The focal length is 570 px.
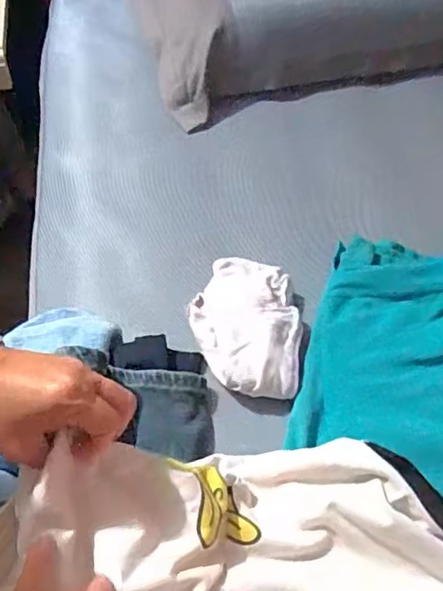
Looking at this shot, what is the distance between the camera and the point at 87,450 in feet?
1.270

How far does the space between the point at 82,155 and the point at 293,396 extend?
43.0cm

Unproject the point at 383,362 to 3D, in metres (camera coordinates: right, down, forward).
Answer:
(0.151, 0.065, 0.534)

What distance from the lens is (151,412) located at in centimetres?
49.6

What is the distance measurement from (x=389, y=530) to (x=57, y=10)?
897 millimetres

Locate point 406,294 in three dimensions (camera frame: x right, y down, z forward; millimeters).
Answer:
(182, 2, 570)

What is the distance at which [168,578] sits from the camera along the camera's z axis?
1.221 ft

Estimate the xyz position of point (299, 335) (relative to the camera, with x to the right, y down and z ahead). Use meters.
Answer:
(0.075, 0.041, 0.551)

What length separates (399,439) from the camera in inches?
19.47

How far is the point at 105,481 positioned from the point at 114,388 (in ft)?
0.238

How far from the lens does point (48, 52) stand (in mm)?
877

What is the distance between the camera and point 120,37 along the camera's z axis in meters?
0.847

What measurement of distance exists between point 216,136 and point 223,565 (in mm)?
533

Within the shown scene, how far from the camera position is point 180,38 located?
769 millimetres

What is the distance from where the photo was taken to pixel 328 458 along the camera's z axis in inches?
17.45

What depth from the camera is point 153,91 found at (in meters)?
0.768

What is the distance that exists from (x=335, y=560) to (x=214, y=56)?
23.54 inches

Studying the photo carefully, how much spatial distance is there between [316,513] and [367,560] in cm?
5.0
